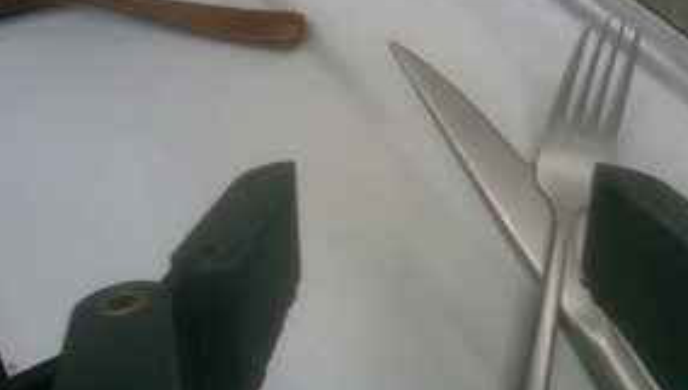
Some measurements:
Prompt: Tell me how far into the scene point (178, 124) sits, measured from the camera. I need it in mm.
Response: Estimated at 199 millimeters.

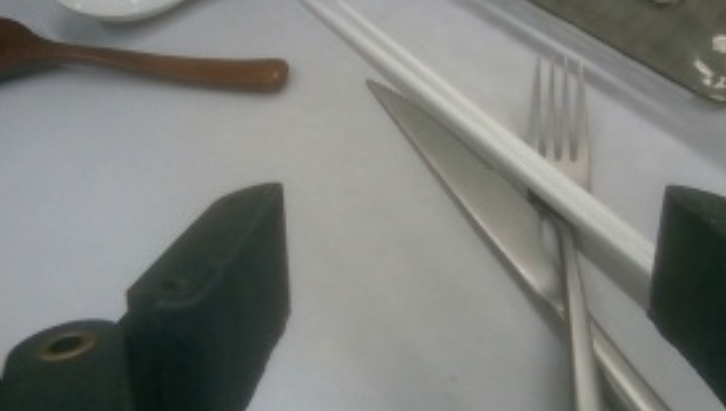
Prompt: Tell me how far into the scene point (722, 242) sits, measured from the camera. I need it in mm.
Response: Estimated at 77 millimeters.

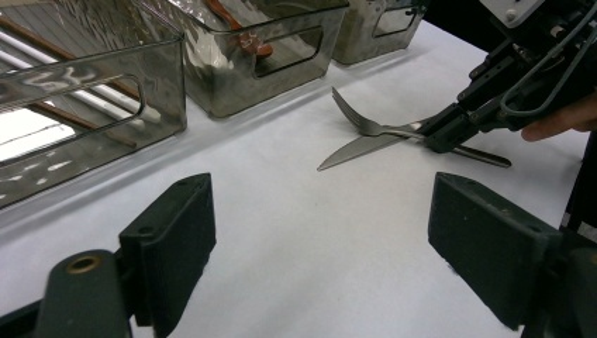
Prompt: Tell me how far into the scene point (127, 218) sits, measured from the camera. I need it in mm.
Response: Estimated at 182 millimeters.

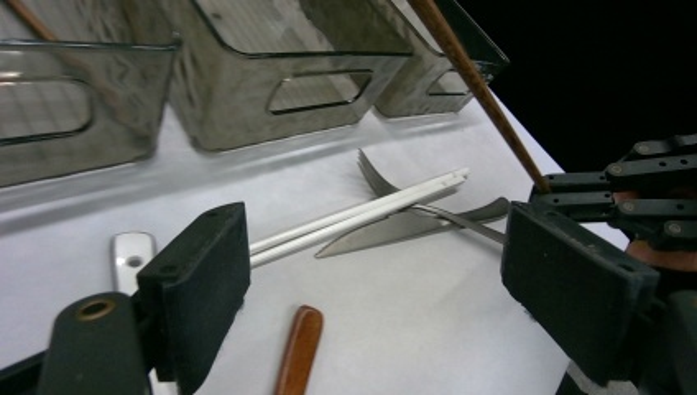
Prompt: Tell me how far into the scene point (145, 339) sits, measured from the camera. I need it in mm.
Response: Estimated at 61 millimeters.

